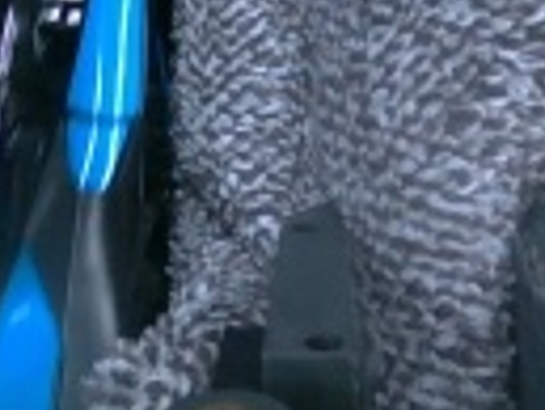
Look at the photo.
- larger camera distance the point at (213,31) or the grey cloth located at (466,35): point at (213,31)
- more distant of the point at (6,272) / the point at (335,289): point at (6,272)
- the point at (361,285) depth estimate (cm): 8.3
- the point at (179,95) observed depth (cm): 10.2
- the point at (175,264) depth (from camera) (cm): 9.6
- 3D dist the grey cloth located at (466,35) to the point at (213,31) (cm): 3.3
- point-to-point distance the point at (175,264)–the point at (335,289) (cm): 2.5
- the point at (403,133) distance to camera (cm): 8.2
